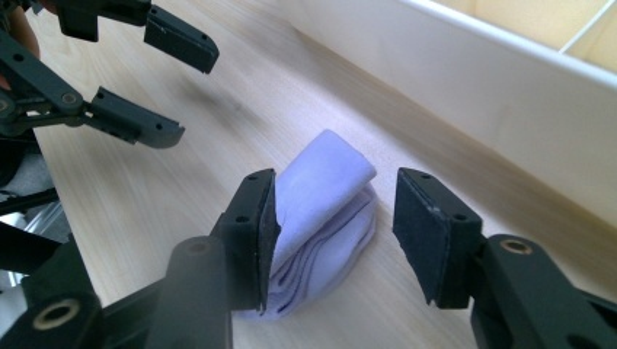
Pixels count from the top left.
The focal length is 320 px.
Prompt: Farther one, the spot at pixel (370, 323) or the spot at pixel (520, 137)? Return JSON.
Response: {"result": "spot at pixel (370, 323)"}

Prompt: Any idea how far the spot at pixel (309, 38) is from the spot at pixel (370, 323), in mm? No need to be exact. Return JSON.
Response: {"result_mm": 178}

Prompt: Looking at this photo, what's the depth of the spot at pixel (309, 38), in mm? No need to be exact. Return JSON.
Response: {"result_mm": 214}

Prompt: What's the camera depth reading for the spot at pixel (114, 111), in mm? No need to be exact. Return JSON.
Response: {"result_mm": 138}

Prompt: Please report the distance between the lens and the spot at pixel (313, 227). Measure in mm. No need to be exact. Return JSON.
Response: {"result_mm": 135}

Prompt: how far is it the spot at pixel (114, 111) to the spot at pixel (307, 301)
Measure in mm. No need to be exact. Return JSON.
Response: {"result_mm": 124}

